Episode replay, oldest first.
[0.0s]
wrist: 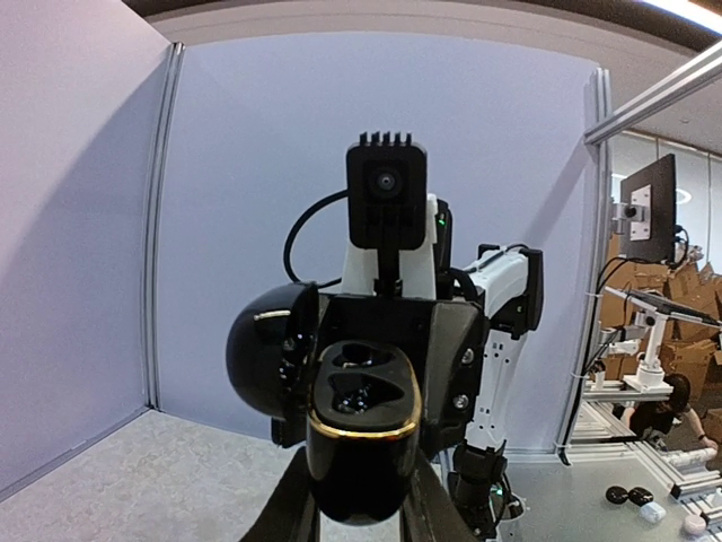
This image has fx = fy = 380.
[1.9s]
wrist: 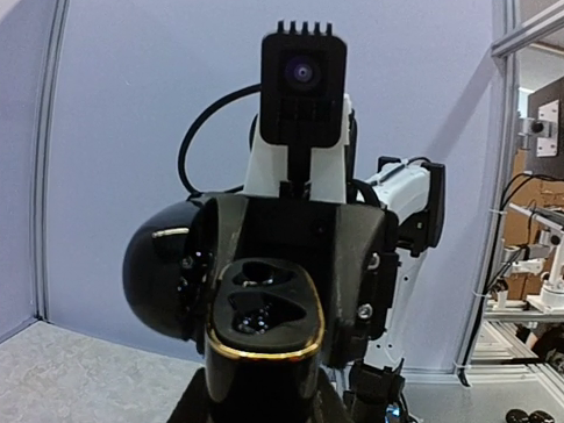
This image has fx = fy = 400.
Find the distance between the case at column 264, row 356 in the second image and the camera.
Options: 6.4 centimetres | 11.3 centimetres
6.4 centimetres
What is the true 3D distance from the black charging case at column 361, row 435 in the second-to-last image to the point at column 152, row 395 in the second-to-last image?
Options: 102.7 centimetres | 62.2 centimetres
102.7 centimetres
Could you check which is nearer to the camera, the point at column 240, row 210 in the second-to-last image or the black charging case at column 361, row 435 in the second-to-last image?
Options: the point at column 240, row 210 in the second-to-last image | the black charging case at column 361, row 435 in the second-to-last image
the black charging case at column 361, row 435 in the second-to-last image
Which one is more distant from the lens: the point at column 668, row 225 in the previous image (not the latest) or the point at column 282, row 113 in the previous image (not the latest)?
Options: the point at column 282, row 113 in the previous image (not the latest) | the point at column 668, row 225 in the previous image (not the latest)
the point at column 282, row 113 in the previous image (not the latest)
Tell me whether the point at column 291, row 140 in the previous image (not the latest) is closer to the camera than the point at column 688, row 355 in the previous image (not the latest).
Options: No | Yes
Yes
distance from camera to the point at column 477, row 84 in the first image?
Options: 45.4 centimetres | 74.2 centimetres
74.2 centimetres
